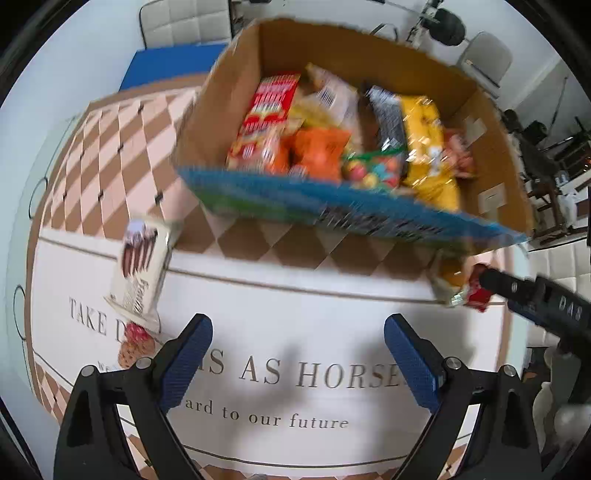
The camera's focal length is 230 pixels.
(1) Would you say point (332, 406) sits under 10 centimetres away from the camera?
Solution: No
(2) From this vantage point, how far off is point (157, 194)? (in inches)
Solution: About 8.5 inches
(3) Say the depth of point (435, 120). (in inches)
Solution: About 8.3 inches
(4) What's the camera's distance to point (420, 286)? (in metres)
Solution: About 0.213 metres
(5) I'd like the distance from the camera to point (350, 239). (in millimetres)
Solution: About 218 millimetres
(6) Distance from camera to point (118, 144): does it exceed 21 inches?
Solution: No
